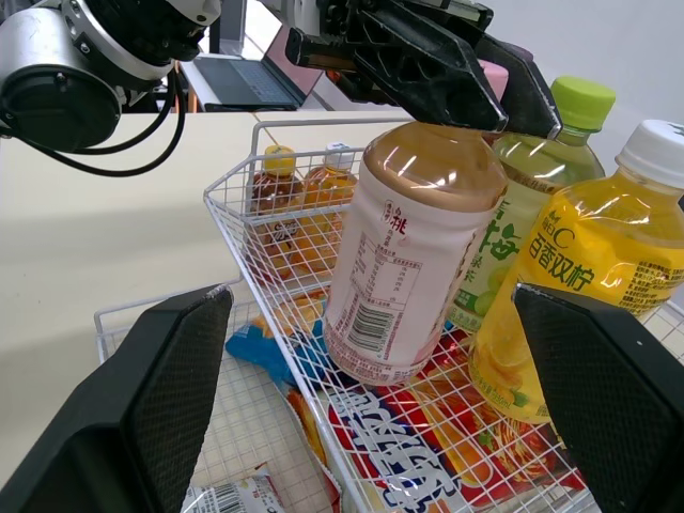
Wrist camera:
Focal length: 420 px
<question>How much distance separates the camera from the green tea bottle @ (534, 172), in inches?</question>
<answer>Approx. 8.6 inches</answer>
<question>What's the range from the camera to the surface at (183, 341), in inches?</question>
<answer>Approx. 2.8 inches</answer>
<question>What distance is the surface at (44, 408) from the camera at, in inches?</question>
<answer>Approx. 12.8 inches</answer>
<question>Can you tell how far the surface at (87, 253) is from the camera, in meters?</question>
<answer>Approx. 0.449 meters</answer>
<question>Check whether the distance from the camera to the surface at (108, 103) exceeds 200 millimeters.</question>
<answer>Yes</answer>
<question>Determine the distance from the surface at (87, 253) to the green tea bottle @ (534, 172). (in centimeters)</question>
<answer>Approx. 44.8 centimeters</answer>
